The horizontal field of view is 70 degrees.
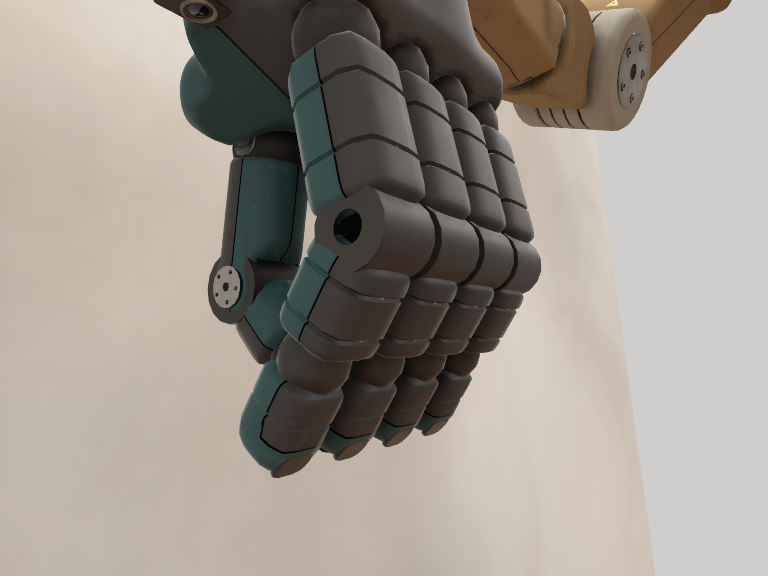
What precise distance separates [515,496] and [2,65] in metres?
0.80

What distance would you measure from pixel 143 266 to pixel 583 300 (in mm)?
1083

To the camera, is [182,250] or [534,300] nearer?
[182,250]

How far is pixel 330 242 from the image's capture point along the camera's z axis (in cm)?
14.9

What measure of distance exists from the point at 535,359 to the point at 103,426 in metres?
0.77

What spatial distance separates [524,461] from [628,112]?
58.7cm

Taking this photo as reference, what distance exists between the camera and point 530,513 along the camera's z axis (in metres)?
0.87

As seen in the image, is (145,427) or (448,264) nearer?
(448,264)

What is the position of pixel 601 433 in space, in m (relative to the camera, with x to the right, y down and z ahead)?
(0.490, 0.328, 1.237)

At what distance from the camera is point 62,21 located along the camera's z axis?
1.227 ft

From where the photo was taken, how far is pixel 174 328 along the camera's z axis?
40.9cm

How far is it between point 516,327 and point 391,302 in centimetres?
81.0

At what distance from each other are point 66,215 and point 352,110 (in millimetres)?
290

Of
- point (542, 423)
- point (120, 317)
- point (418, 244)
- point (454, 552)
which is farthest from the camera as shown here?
point (542, 423)

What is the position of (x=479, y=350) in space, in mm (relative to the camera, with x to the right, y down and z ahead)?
(38, 25, 221)

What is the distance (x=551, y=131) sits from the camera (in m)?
1.26

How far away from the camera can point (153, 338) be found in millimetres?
395

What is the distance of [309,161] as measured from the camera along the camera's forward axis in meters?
0.15

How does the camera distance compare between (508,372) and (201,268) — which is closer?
(201,268)

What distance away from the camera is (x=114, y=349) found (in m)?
0.37

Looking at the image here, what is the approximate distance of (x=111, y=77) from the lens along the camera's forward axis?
0.40 metres

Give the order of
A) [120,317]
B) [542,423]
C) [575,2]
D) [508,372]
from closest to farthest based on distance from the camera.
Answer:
[120,317] → [575,2] → [508,372] → [542,423]

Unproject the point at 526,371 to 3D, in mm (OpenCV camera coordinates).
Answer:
(244, 143, 939)
